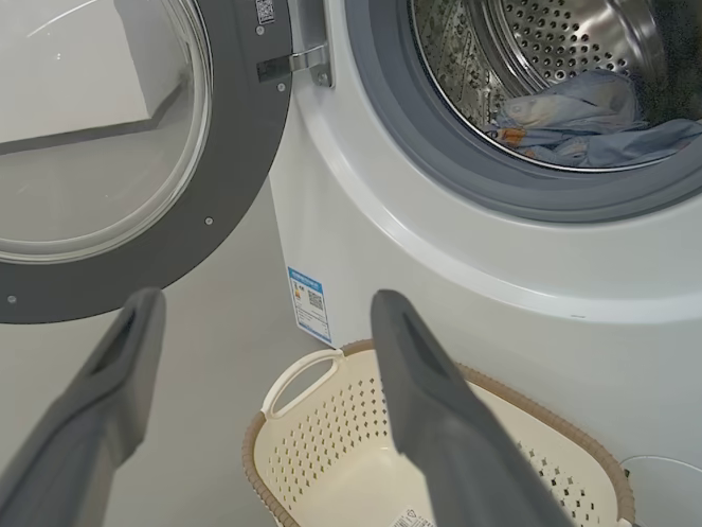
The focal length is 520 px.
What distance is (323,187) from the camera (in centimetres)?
56.5

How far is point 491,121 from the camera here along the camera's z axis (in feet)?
1.963

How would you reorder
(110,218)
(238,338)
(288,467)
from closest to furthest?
(110,218) < (288,467) < (238,338)

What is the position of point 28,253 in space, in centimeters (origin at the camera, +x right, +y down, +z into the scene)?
(-28.4, -0.6, 41.6)

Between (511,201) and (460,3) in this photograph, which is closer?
(511,201)

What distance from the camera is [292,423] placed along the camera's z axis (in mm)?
517

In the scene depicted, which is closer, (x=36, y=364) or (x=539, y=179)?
(x=539, y=179)

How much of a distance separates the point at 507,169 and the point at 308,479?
14.31 inches

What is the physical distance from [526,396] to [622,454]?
85mm

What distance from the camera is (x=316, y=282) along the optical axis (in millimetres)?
677

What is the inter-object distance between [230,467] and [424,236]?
346mm

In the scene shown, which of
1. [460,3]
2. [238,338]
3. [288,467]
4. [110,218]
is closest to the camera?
[110,218]

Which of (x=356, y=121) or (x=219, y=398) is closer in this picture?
(x=356, y=121)

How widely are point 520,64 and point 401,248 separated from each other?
0.307 m

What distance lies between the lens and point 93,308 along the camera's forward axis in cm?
48.1

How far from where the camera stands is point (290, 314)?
32.28 inches

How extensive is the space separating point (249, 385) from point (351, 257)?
9.74 inches

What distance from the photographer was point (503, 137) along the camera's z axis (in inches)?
22.00

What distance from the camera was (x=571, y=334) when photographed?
0.459 metres

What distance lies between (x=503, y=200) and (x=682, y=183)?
127mm

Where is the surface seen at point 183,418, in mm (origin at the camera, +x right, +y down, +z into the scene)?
(-217, 203, 664)

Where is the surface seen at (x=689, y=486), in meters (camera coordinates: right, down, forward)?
(0.258, 0.170, 0.460)

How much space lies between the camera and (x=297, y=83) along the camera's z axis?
509 mm
